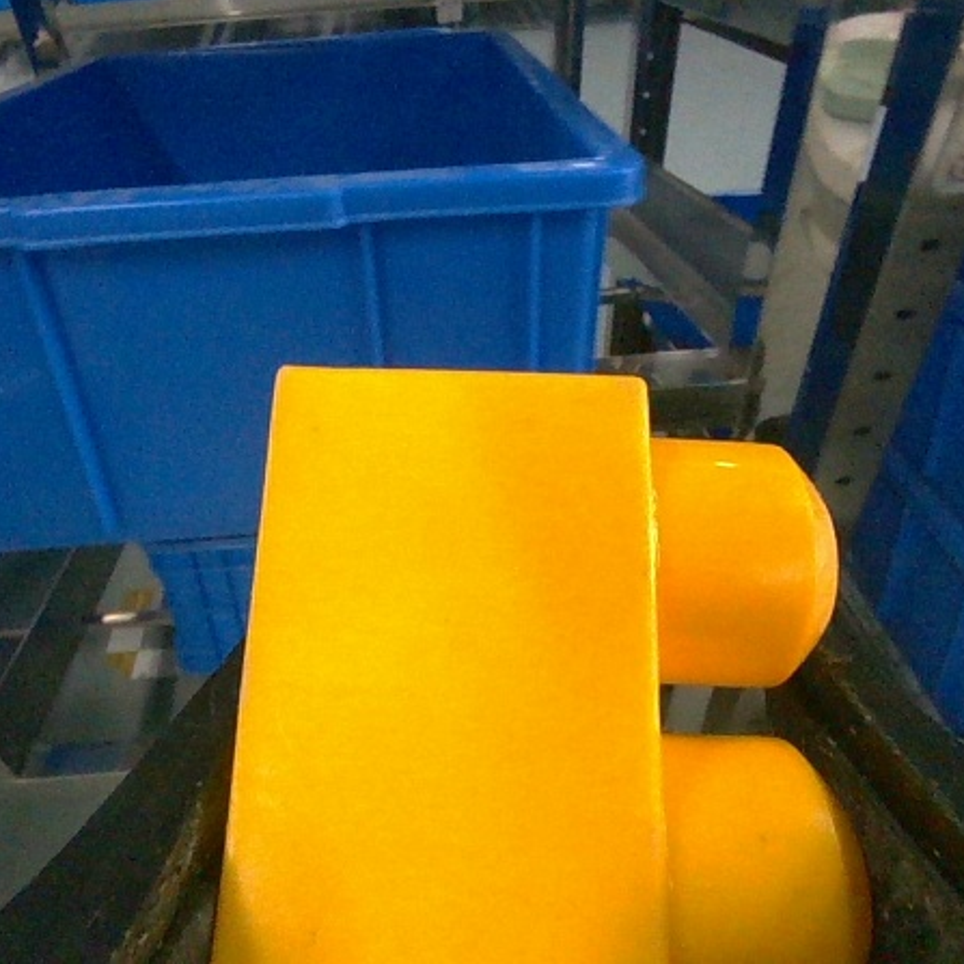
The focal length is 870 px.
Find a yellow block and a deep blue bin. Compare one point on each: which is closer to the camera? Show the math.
Yellow block: pixel (460, 684), depth ≈ 7.2 cm
Deep blue bin: pixel (201, 253), depth ≈ 32.1 cm
Depths: 7.2 < 32.1
Answer: yellow block
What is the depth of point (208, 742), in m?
0.072
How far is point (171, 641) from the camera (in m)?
1.234
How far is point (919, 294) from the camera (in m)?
0.541
